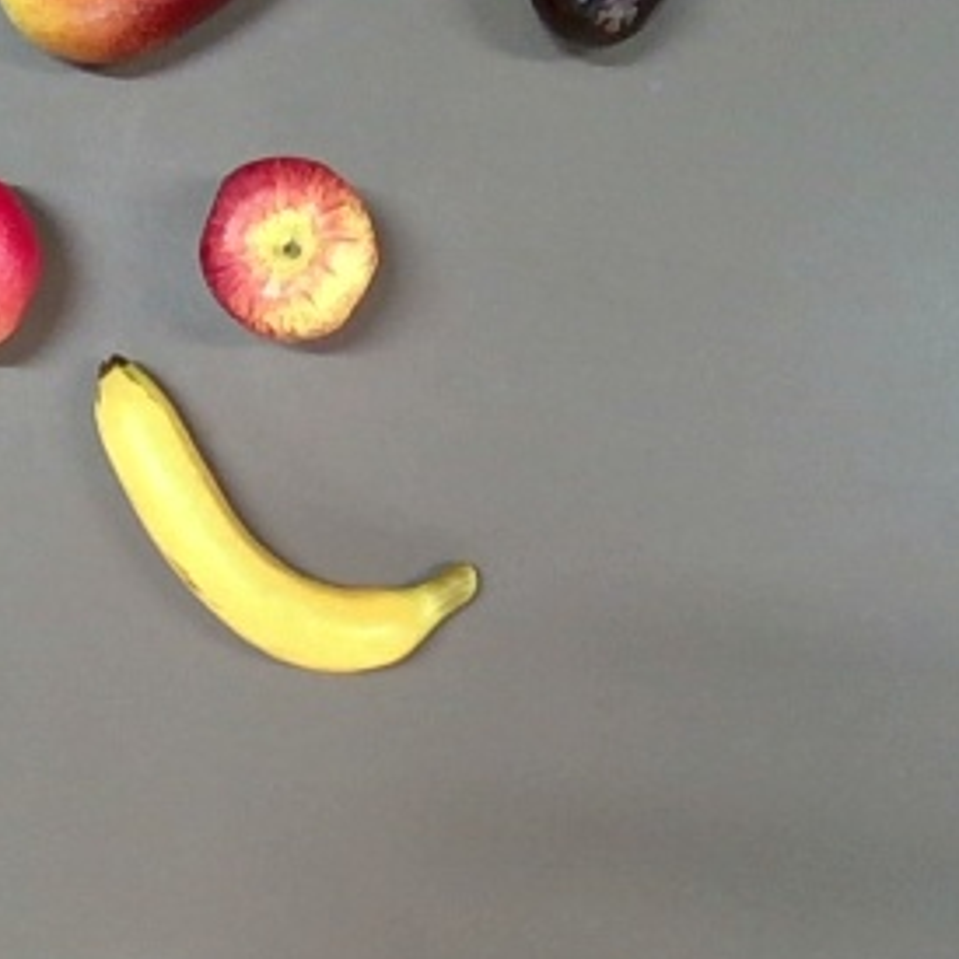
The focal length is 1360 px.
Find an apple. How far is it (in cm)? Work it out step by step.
Location: (285, 250)
Endpoints: (260, 335), (318, 162)
Apparent size = √((318 − 260)² + (335 − 162)²) = 182 px
Physical size ≈ 7.2 cm
Depth = focal length × physical size ÷ apparent size = 1360 × 7.2 ÷ 182 = 53.8 cm
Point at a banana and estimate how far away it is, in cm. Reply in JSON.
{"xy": [309, 624], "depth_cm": 60.3}
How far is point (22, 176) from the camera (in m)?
0.604
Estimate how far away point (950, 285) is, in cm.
59.7
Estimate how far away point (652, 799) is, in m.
0.649
